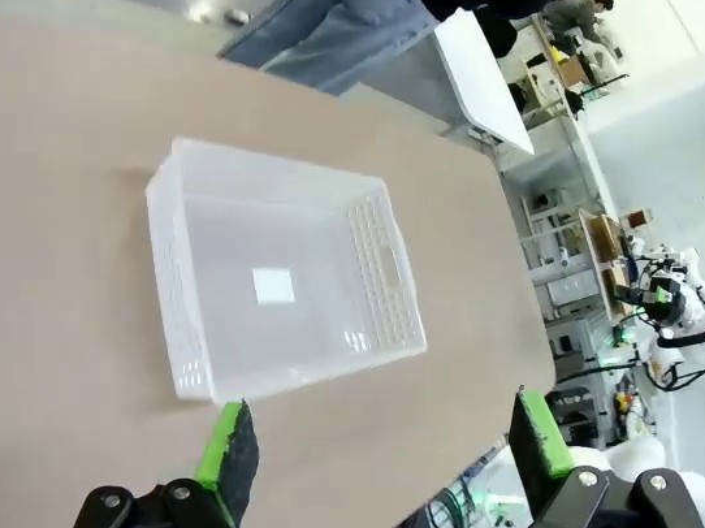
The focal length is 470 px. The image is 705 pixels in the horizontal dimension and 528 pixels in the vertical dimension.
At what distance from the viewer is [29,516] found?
0.783 feet

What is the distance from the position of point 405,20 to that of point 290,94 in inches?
23.11

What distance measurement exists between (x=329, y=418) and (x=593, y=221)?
2.153 m

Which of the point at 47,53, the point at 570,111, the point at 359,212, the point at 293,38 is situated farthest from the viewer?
the point at 570,111

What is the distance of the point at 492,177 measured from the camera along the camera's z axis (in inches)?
42.34

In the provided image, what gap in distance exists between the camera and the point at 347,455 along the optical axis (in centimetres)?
48.3

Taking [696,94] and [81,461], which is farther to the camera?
[696,94]

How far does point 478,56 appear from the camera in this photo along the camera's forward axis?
4.843ft

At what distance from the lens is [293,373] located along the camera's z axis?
0.452 m

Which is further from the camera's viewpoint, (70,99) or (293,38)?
(293,38)

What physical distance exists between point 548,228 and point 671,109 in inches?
68.59

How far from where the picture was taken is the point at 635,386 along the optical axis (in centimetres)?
220.6

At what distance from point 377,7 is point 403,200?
0.566 metres

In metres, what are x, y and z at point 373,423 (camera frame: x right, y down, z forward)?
(0.024, 0.186, 0.529)

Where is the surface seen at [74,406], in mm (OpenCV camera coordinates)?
(-207, 105, 297)

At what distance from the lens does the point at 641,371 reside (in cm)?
222.2

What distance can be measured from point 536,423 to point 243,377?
347 mm

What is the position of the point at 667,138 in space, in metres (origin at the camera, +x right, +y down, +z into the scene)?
(3.236, -1.304, 3.974)

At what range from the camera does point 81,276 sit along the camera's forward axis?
0.331 metres

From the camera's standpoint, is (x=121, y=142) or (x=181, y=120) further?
(x=181, y=120)

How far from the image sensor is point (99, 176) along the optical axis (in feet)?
1.199

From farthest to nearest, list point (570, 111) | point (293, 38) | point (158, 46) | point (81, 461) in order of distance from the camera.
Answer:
1. point (570, 111)
2. point (293, 38)
3. point (158, 46)
4. point (81, 461)

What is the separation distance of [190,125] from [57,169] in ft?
0.518
